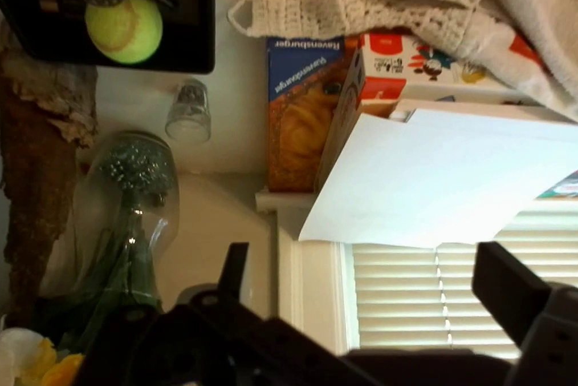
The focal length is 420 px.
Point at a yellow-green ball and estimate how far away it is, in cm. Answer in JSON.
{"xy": [125, 24], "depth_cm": 34.4}
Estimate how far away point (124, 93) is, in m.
0.498
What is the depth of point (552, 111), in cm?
37.1
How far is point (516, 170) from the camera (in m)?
0.442
